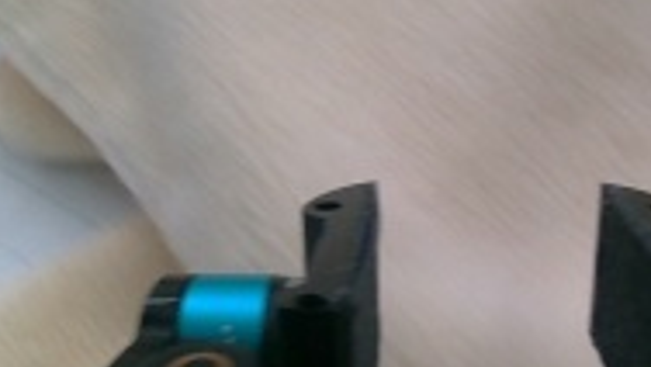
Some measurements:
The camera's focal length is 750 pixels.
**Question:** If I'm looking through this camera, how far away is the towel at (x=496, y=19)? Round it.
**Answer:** That's 20 cm.

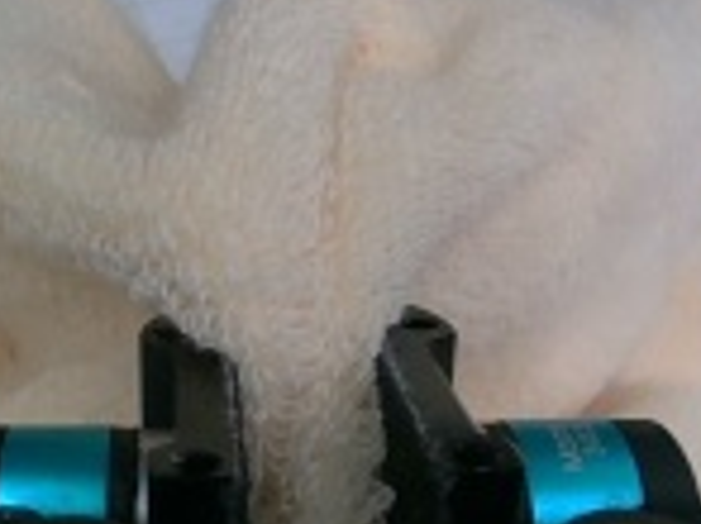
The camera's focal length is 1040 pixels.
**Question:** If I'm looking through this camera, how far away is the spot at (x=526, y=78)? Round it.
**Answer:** That's 14 cm.

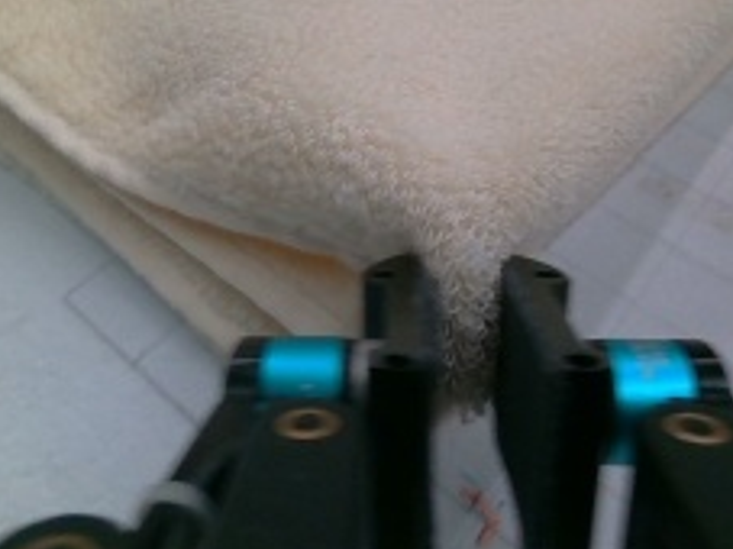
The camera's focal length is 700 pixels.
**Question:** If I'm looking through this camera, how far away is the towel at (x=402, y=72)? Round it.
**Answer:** That's 15 cm.

